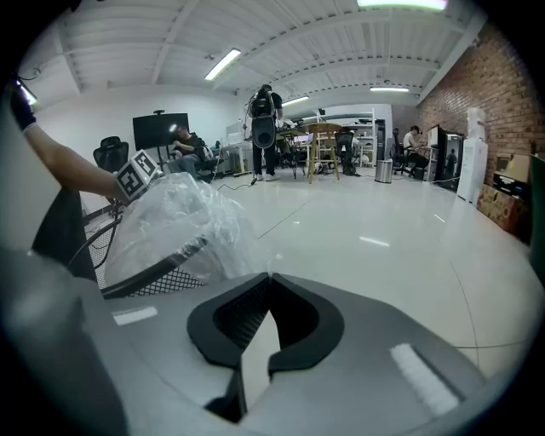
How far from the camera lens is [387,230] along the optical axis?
49.2 cm

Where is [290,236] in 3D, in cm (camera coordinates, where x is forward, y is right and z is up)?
(54.6, 8.0, -9.4)

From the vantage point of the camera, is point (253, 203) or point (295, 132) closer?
point (253, 203)

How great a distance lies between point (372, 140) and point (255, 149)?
13.767 ft

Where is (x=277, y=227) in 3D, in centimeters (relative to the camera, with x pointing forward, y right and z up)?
(62.3, 2.4, -6.4)

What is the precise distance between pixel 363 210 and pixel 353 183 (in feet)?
3.119

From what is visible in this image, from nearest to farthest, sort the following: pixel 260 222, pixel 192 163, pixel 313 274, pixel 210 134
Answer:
pixel 313 274 → pixel 260 222 → pixel 192 163 → pixel 210 134

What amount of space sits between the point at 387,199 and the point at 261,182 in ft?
5.095

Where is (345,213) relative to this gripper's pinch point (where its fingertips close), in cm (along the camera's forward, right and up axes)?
(59.4, 43.9, 6.1)

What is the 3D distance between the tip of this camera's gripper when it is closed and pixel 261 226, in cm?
54.2

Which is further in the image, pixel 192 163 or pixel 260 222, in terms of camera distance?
pixel 192 163

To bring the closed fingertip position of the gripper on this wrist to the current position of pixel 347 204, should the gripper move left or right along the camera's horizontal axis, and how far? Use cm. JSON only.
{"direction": "right", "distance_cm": 53.3}

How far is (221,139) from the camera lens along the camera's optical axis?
2846 mm

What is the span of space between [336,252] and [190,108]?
438.1 cm

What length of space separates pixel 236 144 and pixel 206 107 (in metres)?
1.799

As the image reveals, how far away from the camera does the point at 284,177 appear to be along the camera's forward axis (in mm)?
2171

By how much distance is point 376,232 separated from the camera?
486 millimetres

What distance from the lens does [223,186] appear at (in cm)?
191.4

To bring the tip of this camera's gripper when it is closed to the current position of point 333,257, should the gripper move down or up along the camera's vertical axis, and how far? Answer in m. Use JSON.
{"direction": "down", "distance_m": 0.093}

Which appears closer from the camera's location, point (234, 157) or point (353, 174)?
point (353, 174)

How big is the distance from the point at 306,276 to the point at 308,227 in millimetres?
287

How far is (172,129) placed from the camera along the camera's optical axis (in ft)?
6.939

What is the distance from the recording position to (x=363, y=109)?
366.9 centimetres

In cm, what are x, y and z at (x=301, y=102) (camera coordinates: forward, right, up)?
(411.4, 118.8, 448.5)

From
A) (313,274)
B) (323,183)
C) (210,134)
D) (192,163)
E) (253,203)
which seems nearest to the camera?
(313,274)

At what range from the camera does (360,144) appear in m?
3.293

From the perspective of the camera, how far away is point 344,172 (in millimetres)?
2134
